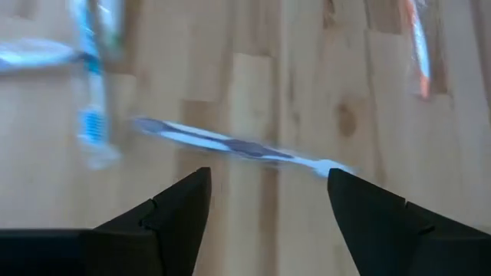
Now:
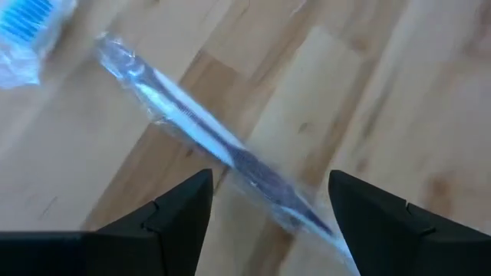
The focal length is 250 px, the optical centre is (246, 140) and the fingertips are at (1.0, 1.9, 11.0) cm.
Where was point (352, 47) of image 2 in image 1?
[261, 55]
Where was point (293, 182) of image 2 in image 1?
[264, 142]
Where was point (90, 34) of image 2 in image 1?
[121, 118]
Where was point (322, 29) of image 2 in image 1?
[241, 53]
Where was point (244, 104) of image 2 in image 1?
[219, 116]
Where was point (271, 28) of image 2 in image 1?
[213, 68]
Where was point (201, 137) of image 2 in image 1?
[206, 144]
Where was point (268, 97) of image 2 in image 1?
[229, 106]
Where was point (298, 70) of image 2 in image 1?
[238, 84]
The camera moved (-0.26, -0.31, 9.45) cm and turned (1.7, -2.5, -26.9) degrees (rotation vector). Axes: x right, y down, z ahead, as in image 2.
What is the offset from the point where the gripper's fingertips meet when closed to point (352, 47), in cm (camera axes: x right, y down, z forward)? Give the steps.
Same point in image 1: (261, 55)
Lens distortion: small
Corrected for the turn = (261, 55) rotated by (-1.7, 2.5, 26.9) degrees = (307, 81)
Shift in x = 307 - 352 = -45 px
Pixels from centre = 307 - 246 = 61 px
Depth = (focal length * move right - pixels from centre * move ahead) / shift = (250 * (-0.26) - 61 * 9.45) / (-45) = (-65 - 576.45) / (-45) = -641.45 / (-45) = 14.3 cm
Right of the camera = (x - centre x) * depth / focal length = (352 - 246) * 14.3 / 250 = 6.1 cm
Down from the camera = (y - centre y) * depth / focal length = (47 - 140) * 14.3 / 250 = -5.3 cm
Offset = (right, down, depth) - fingertips = (6.1, -5.3, 14.3) - (1.0, 1.9, 11.0) = (5.1, -7.2, 3.3) cm
Is that point where the fingertips would close? no
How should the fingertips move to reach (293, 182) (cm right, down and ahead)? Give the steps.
Same point in image 1: (264, 142)
Lens distortion: small
Corrected for the turn = (264, 142) rotated by (-1.7, 2.5, 26.9) degrees = (270, 160)
Shift in x = 270 - 293 = -23 px
Pixels from centre = 270 - 246 = 24 px
Depth = (focal length * move right - pixels from centre * move ahead) / shift = (250 * (-0.26) - 24 * 9.45) / (-23) = (-65 - 226.8) / (-23) = -291.8 / (-23) = 12.7 cm
Right of the camera = (x - centre x) * depth / focal length = (293 - 246) * 12.7 / 250 = 2.4 cm
Down from the camera = (y - centre y) * depth / focal length = (182 - 140) * 12.7 / 250 = 2.1 cm
Offset = (right, down, depth) - fingertips = (2.4, 2.1, 12.7) - (1.0, 1.9, 11.0) = (1.4, 0.2, 1.7) cm
Is that point where the fingertips would close? no
